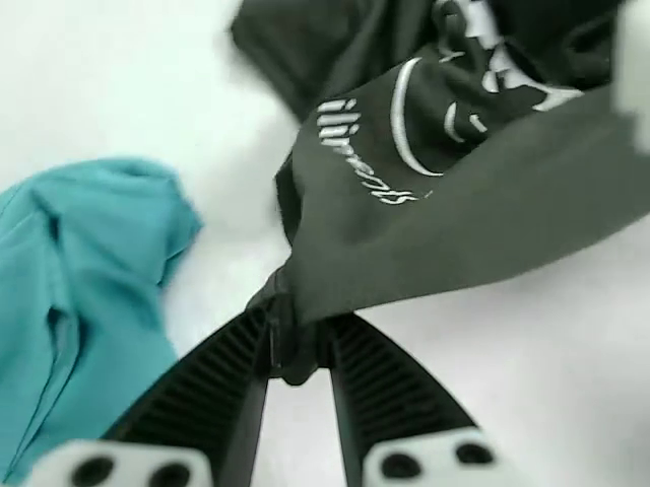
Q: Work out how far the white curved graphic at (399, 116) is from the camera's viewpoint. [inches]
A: 9.0in
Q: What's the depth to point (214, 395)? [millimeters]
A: 92mm
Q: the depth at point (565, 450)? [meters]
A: 0.243m
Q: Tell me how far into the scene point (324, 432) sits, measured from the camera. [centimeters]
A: 26.2cm
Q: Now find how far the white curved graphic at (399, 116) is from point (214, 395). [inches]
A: 6.9in
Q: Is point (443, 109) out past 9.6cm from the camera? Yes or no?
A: Yes
